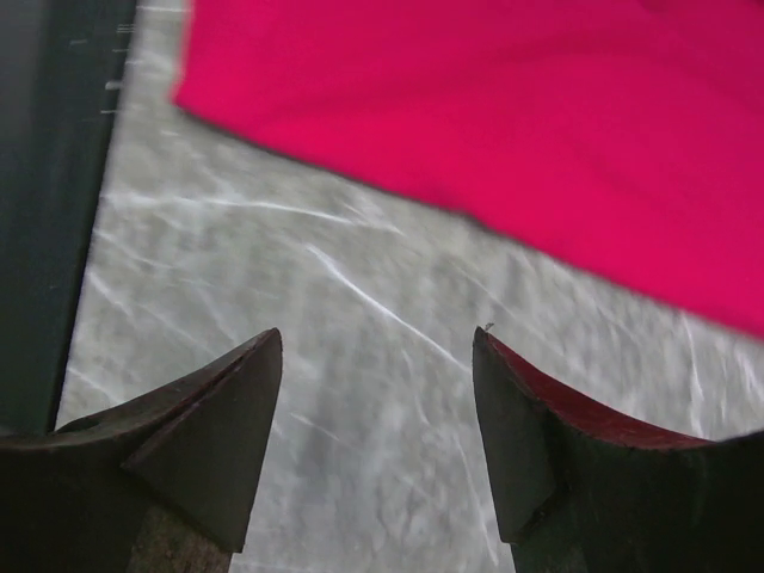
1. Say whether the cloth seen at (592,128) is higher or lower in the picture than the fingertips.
Higher.
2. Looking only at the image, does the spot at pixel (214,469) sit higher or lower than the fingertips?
Lower.
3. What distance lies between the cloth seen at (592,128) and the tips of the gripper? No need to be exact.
Around 17 cm.
